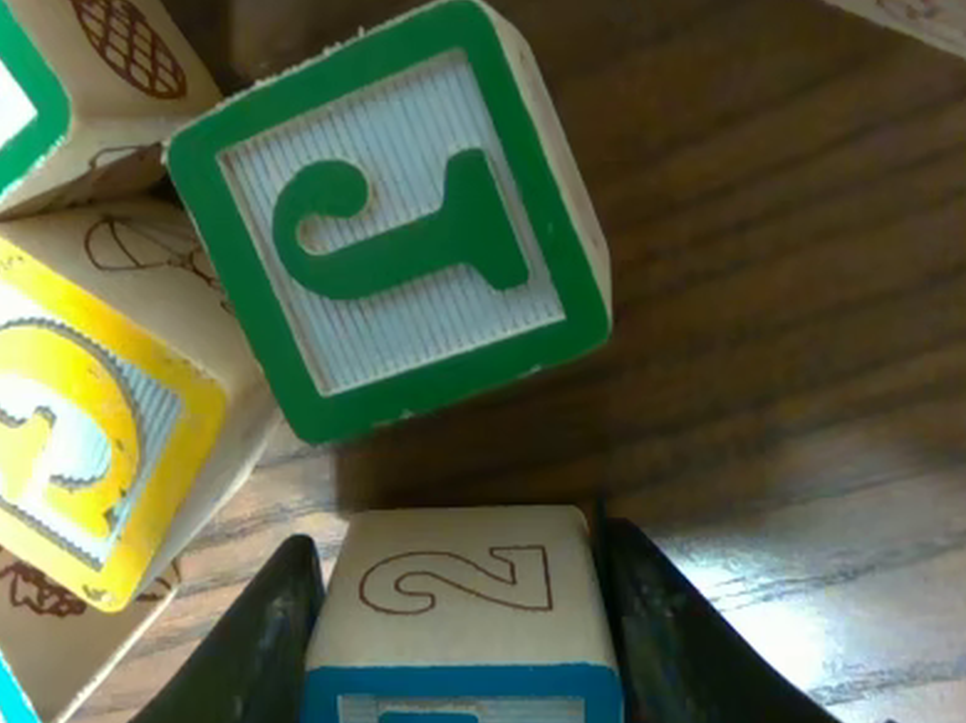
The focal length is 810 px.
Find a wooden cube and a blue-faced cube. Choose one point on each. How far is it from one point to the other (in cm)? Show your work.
Wooden cube: at (380, 177), depth ≈ 6.5 cm
Blue-faced cube: at (461, 664), depth ≈ 7.4 cm
Gap in the image plane ≈ 4.4 cm
Depth gap = 7.4 − 6.5 = 0.9 cm
Straight-line distance = √(gap in the image plane² + depth gap²) = √(4.4² + 0.9²) = 4.5 cm
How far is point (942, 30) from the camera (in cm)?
7.3
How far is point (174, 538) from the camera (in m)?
0.083
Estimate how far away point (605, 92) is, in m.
0.088
